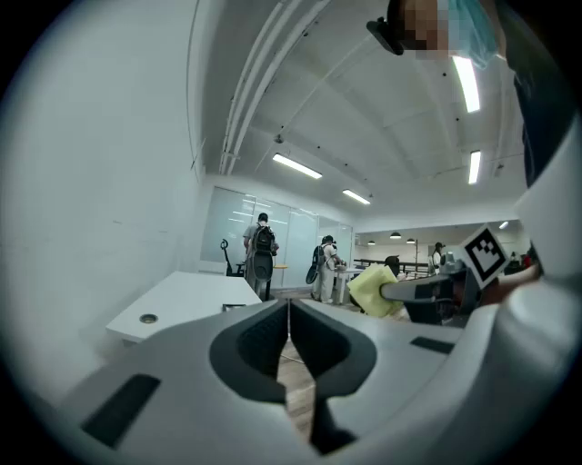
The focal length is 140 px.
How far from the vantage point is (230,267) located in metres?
2.323

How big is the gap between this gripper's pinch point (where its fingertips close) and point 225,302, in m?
0.659

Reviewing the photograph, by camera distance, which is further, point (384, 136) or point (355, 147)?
point (355, 147)

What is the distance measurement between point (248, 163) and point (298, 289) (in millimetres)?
3634

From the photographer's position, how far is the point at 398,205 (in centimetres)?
405.6

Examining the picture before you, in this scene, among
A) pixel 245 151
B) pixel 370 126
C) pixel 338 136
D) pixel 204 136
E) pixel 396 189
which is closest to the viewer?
pixel 204 136

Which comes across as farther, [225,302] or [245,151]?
[245,151]

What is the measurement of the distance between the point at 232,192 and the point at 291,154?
65.78 inches

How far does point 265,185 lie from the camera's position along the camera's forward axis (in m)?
3.449

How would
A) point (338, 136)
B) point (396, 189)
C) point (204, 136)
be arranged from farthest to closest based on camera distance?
point (396, 189), point (338, 136), point (204, 136)

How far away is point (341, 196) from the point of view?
16.101 feet

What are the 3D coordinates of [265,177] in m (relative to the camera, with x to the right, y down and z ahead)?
(-0.649, -1.449, 3.435)

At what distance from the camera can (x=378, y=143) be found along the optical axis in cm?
247.9

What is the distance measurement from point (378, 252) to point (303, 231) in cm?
350.0

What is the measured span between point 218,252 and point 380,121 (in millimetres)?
4293

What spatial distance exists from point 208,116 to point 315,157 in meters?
2.389

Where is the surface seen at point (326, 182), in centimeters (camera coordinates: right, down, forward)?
(117.4, -160.0, 411.7)

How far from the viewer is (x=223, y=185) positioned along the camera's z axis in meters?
2.884

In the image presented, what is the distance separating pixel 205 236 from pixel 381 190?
570.7 cm

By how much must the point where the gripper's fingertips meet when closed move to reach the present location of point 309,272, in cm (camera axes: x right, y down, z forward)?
(42.6, 81.5, 280.6)

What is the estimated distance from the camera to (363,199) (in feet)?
11.936

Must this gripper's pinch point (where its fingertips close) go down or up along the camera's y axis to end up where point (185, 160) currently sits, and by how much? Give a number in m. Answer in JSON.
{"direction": "up", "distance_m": 0.884}

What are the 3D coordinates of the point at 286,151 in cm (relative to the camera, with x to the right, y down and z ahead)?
(-6.7, -191.3, 294.4)

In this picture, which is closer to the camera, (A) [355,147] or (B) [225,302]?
(B) [225,302]

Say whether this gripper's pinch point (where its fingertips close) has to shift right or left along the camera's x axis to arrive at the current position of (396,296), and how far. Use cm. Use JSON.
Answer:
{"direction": "right", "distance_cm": 14.2}

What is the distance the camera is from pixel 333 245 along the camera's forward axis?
297.2cm

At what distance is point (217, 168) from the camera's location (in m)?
2.810
